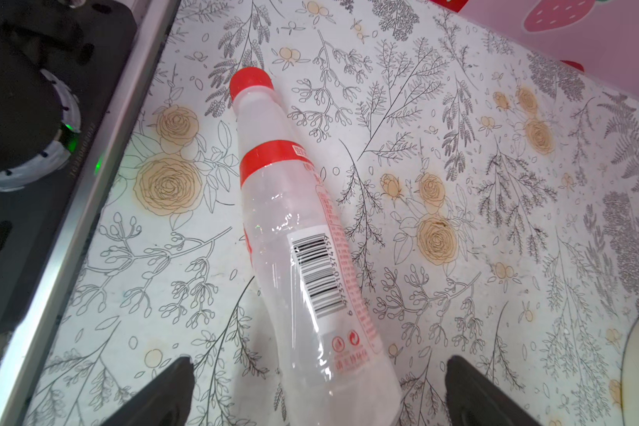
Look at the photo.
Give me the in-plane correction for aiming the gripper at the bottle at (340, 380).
1.0 cm right / 1.5 cm down
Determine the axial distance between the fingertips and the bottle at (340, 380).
0.8 cm
